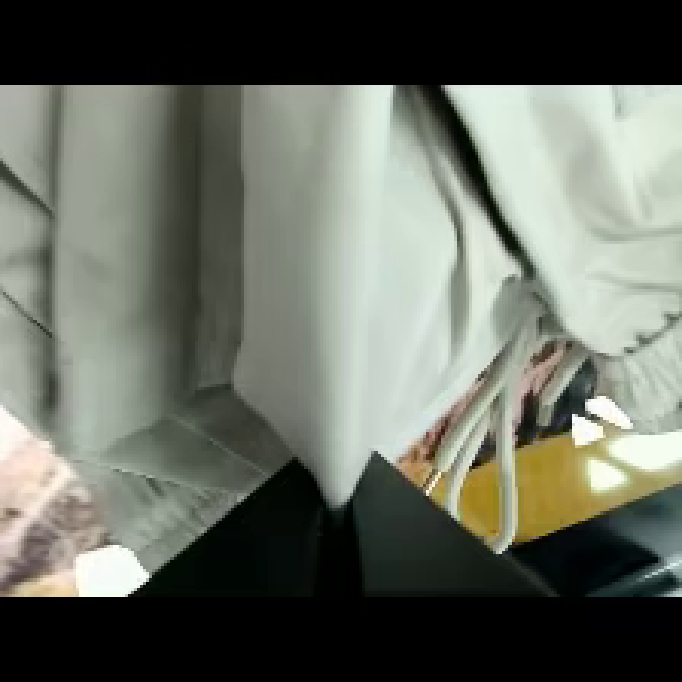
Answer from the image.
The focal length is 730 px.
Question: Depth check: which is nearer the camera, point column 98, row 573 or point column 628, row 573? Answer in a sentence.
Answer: It looks like point column 98, row 573 is nearer.

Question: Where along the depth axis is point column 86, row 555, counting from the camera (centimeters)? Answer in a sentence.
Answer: I'd say 25.0 centimeters.

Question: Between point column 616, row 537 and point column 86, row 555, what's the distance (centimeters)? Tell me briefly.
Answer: Looks like 26.1 centimeters.

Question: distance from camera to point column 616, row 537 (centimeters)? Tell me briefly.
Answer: Close to 37.1 centimeters.

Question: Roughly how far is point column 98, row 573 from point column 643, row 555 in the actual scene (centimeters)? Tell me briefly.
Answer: Looks like 27.9 centimeters.

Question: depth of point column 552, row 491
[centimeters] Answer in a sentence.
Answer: I'd say 34.1 centimeters.

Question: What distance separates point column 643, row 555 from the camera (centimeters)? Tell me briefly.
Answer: 38.2 centimeters, roughly.

